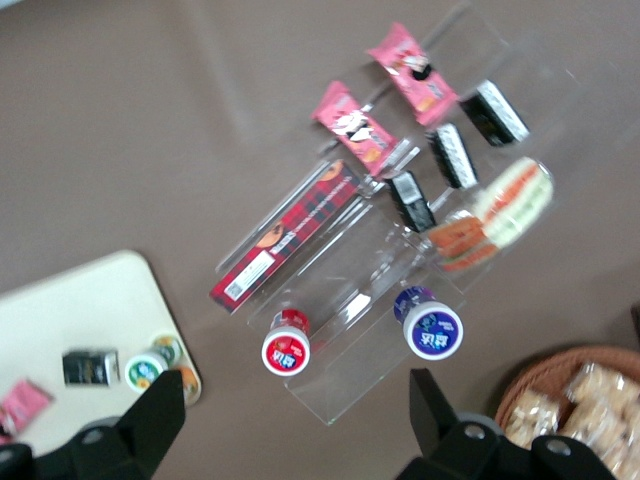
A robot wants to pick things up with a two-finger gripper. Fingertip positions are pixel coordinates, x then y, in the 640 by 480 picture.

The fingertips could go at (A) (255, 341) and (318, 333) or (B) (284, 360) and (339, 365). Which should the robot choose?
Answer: A

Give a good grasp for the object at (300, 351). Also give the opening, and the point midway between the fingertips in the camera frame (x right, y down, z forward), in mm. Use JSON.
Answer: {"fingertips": [[257, 336], [318, 348]], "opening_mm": 75, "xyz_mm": [-44, 124, 467]}

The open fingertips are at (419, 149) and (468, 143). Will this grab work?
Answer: Yes

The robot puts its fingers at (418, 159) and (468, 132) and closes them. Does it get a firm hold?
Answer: Yes

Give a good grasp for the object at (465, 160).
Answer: [[421, 165], [471, 138]]

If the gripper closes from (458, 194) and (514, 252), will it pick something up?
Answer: Yes

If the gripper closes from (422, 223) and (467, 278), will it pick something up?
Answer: No

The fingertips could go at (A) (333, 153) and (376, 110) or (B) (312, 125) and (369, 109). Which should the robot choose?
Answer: B

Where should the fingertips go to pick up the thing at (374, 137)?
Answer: [[316, 139], [367, 100]]

